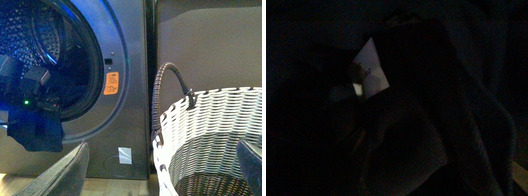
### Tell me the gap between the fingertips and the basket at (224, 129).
about 0.394 meters

